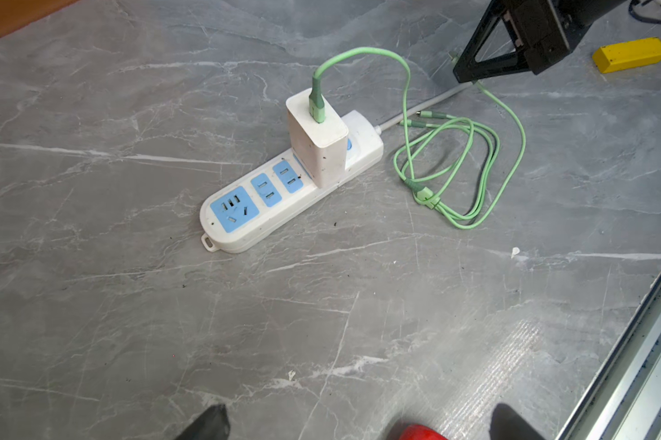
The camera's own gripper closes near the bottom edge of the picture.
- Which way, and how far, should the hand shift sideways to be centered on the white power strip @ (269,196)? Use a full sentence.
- The horizontal offset in the image from the tool tip to the white power strip is 85mm left.
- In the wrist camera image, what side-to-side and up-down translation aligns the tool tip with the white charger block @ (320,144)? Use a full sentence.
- The end effector points straight at the white charger block @ (320,144) after shifting 32mm left and 50mm up.
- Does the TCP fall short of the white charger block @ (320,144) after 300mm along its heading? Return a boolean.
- False
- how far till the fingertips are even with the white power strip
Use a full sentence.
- Looking down the gripper's axis, the fingertips are behind the white power strip by 211mm.
